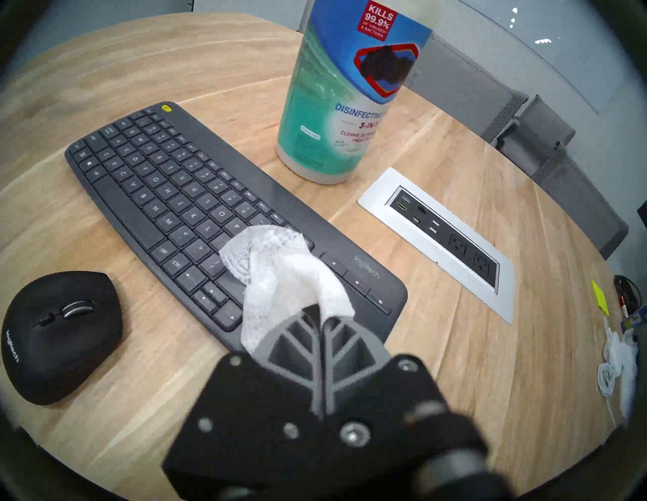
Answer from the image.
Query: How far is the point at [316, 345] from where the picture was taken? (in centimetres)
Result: 8.7
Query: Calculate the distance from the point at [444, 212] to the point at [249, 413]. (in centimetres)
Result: 37.2
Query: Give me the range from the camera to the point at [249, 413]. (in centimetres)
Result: 5.2
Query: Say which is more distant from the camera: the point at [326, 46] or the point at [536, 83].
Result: point at [536, 83]
